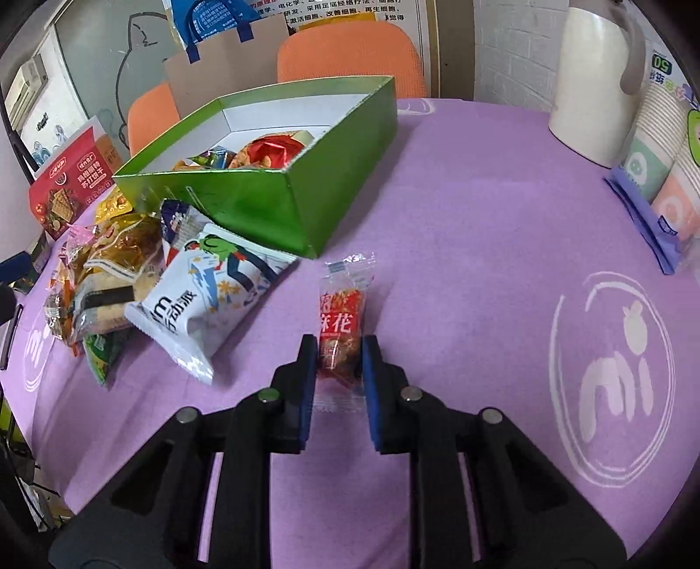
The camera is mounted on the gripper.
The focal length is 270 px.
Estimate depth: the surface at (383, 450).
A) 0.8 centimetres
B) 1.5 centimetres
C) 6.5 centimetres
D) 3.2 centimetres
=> C
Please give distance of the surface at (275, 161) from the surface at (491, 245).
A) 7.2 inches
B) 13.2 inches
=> A
